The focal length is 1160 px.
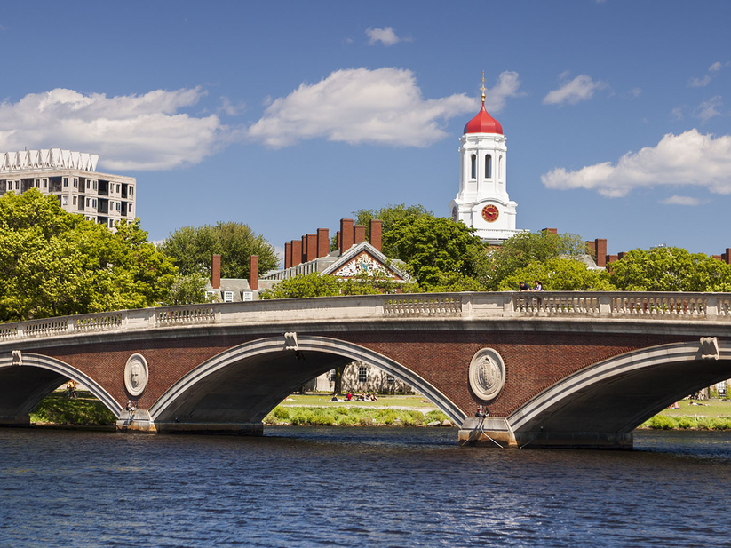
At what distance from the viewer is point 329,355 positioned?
46.6 meters

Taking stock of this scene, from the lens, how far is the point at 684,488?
101 feet

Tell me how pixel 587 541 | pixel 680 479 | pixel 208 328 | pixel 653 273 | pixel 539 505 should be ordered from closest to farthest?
pixel 587 541, pixel 539 505, pixel 680 479, pixel 208 328, pixel 653 273

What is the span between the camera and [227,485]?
102ft

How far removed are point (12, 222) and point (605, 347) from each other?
3834 cm

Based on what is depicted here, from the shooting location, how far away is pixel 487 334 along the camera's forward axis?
39.1 metres

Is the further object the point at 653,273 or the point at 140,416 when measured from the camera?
the point at 653,273

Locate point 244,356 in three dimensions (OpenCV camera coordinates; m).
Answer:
(-4.62, 3.16, 44.33)

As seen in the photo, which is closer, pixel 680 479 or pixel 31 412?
pixel 680 479

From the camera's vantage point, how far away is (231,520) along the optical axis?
2504 cm

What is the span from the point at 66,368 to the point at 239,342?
9.86 m

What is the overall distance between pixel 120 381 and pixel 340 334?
12.1m

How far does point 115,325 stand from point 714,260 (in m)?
46.6

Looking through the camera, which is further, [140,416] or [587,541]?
[140,416]

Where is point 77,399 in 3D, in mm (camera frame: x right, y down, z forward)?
(-15943, 6948, 63703)

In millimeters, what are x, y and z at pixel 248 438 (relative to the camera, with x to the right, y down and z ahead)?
(-4985, 6989, 49287)

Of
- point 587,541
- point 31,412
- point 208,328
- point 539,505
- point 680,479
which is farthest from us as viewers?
point 31,412

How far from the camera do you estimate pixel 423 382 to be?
1583 inches

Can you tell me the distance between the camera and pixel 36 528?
23.7m

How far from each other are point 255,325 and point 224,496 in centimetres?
1579

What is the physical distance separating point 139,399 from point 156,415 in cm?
125

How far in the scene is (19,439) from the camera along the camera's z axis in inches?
1848

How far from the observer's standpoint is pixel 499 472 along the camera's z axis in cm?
3282
